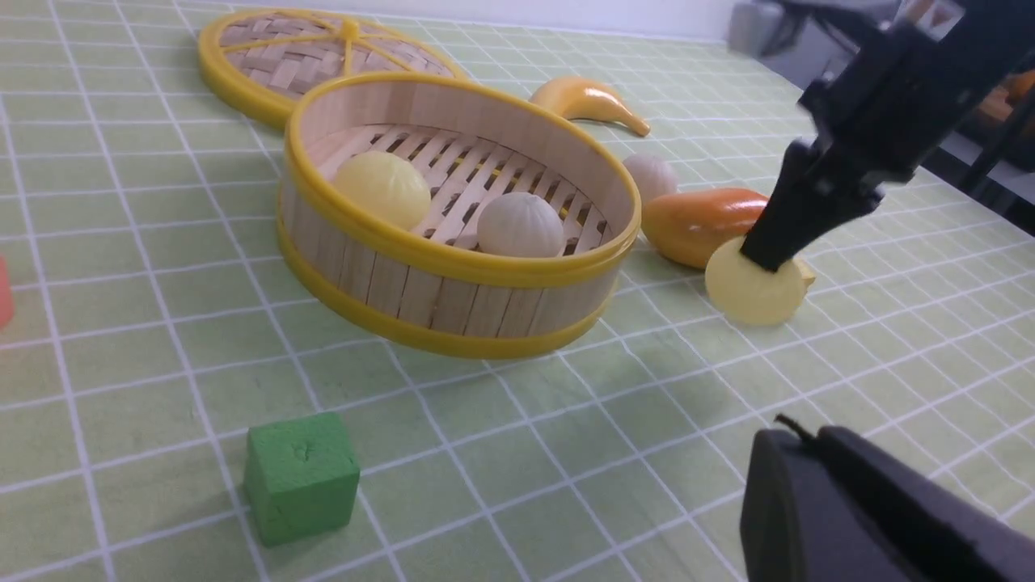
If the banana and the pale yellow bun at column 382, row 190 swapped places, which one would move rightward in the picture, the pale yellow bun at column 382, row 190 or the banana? the pale yellow bun
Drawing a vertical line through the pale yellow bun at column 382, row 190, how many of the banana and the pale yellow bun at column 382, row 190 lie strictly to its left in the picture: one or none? none
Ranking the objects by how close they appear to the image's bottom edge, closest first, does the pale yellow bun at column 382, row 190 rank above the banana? yes
